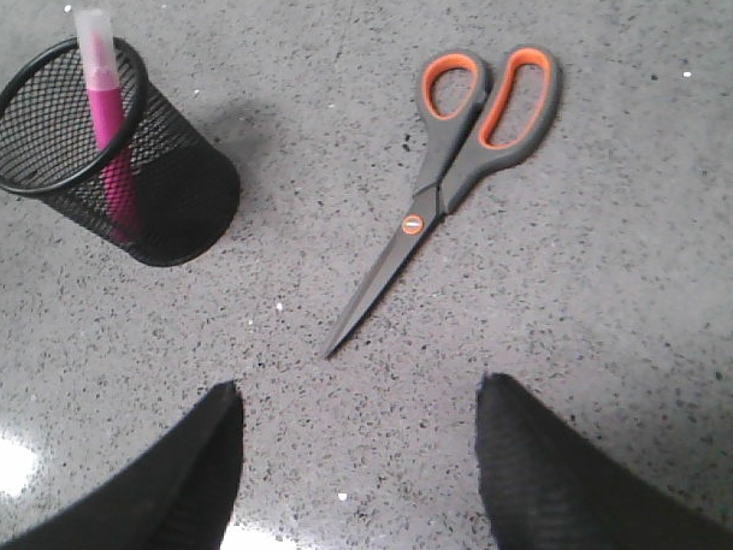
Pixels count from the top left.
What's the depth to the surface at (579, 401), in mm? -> The camera is 251 millimetres from the surface at (579, 401).
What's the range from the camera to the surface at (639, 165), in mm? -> I'd estimate 281 millimetres.
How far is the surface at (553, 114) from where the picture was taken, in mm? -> Approximately 303 millimetres.
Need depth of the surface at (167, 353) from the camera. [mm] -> Looks like 320 millimetres.
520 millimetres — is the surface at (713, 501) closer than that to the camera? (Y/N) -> Y.
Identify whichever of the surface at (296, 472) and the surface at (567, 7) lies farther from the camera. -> The surface at (567, 7) lies farther out.
